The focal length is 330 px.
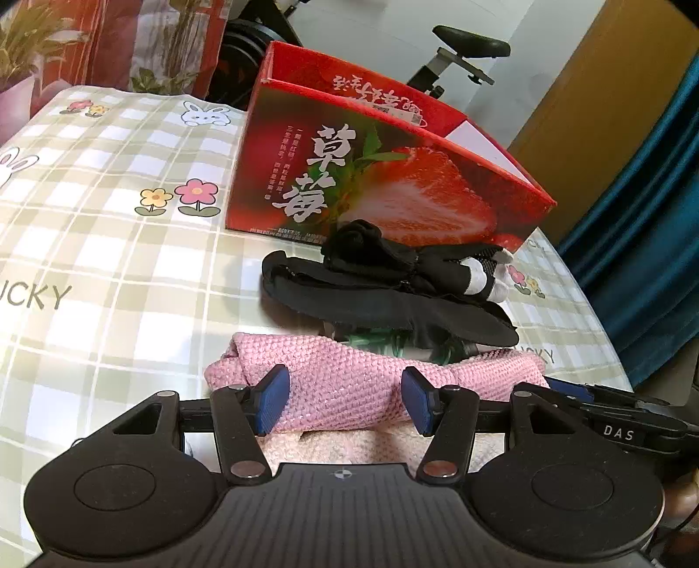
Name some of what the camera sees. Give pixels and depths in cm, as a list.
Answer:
- checked bedspread (109, 271): 18.6 cm
- pink knit cloth (349, 385): 15.4 cm
- strawberry box (385, 184): 24.3 cm

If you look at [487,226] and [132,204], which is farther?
[487,226]

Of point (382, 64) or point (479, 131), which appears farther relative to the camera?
point (382, 64)

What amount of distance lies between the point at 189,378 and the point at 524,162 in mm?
843

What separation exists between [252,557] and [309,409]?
0.366 feet

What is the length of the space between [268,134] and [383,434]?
0.649 ft

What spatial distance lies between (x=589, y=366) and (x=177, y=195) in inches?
21.29

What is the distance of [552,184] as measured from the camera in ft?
2.30

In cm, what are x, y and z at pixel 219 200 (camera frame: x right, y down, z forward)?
(-11.4, -8.7, 27.4)

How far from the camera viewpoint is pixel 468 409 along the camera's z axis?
0.09 meters

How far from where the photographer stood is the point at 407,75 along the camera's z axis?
105.4 centimetres

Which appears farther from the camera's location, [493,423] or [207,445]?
[207,445]

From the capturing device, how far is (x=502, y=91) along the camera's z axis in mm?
876

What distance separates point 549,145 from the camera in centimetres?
63.3

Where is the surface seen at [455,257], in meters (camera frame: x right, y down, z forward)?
(0.105, -0.036, 0.295)

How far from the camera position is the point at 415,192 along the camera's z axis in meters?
0.25

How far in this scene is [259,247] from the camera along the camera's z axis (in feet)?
0.85

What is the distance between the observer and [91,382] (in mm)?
141
